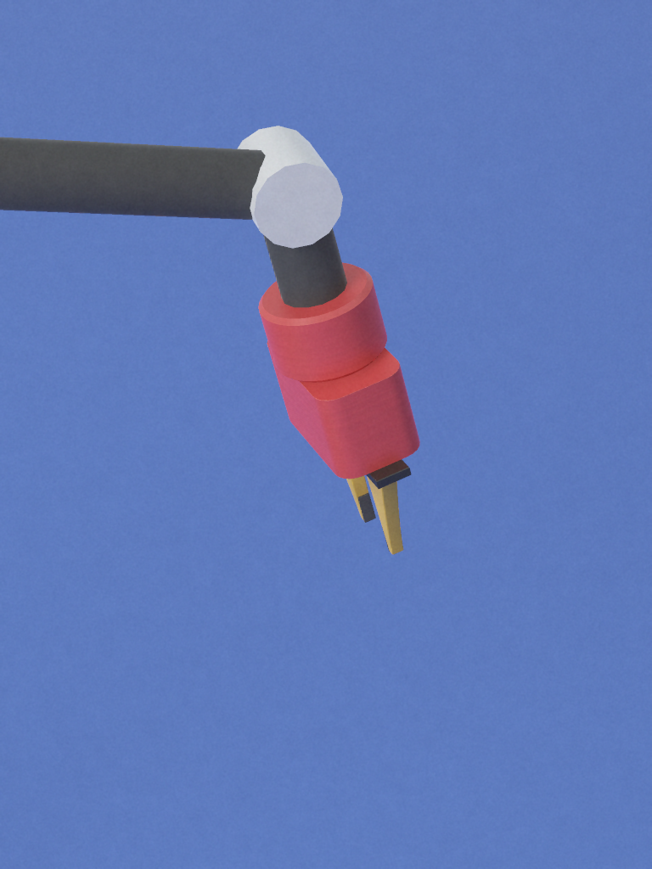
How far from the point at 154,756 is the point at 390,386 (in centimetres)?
58.1

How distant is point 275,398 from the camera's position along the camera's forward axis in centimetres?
224.0

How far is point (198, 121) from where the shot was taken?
2.866 meters

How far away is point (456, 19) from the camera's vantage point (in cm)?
311.5

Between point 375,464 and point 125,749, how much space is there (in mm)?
555

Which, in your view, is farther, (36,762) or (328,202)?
(36,762)

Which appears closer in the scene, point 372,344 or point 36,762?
point 372,344

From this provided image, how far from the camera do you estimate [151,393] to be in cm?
226.6

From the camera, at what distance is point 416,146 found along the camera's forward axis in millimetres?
2751

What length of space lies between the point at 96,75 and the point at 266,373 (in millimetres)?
899

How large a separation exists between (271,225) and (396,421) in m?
0.145

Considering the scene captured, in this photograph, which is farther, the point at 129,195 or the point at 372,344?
the point at 372,344

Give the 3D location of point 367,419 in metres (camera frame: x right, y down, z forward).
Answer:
(0.024, -0.009, 1.295)

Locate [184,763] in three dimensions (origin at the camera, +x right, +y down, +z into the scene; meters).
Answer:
(-0.113, 0.263, 1.755)

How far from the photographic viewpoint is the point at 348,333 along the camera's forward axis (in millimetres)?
1285

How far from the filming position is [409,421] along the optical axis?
1310 mm

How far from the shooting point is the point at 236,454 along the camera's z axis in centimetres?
215.2

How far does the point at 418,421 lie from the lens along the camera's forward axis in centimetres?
218.2

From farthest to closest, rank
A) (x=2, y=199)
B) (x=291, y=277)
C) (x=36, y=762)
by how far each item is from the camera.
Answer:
1. (x=36, y=762)
2. (x=291, y=277)
3. (x=2, y=199)

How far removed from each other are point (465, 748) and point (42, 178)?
722 mm

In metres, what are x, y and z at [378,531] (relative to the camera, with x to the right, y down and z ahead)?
(0.048, 0.089, 2.019)

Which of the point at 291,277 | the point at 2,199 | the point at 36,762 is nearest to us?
the point at 2,199

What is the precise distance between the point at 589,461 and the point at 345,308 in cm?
85.9
